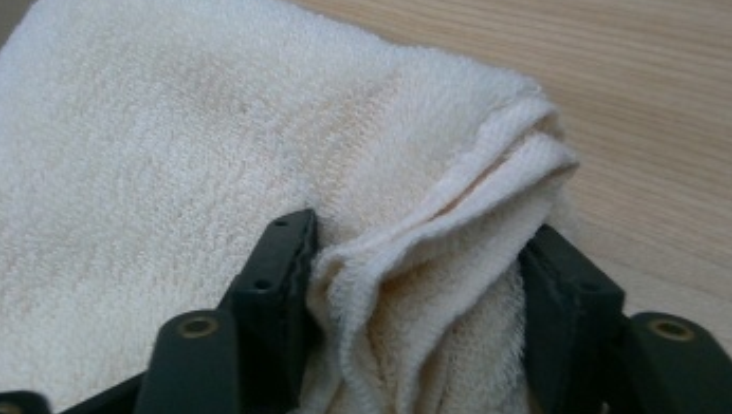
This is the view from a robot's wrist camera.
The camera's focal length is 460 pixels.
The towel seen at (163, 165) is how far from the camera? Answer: 3.5 inches
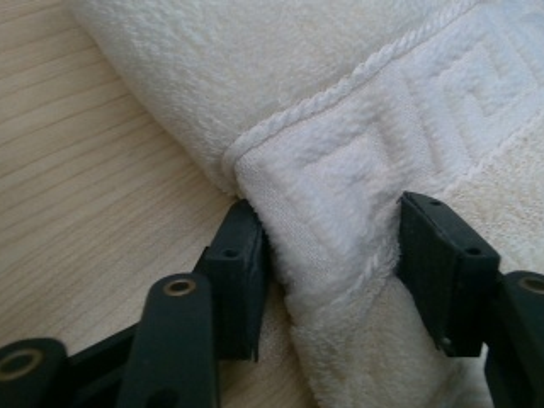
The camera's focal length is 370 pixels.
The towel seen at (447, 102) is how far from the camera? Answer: 4.4 inches
